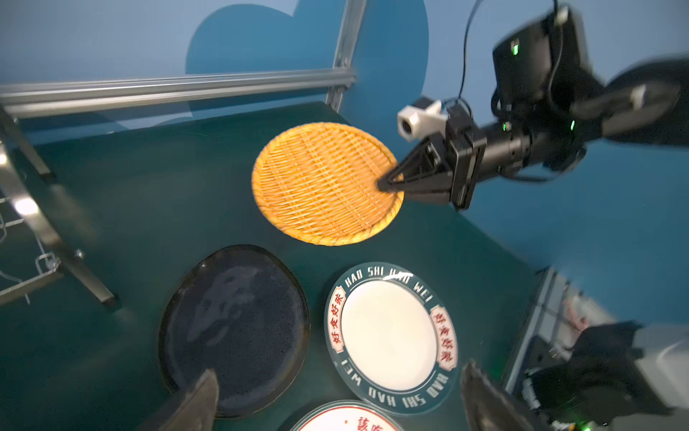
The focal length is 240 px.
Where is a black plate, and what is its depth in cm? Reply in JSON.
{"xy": [235, 328], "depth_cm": 29.1}
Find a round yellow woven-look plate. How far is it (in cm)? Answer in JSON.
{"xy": [319, 168], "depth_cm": 30.9}
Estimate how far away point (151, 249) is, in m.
0.329
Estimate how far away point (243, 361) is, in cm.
27.3
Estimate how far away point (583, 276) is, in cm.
52.1
